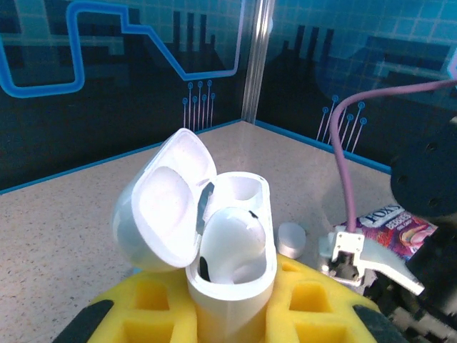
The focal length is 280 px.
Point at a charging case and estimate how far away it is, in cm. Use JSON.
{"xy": [156, 230], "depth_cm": 5.6}
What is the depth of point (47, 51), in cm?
46.6
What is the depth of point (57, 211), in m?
0.43
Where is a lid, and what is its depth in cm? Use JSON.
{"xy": [167, 189], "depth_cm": 6.9}
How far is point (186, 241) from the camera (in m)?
0.06
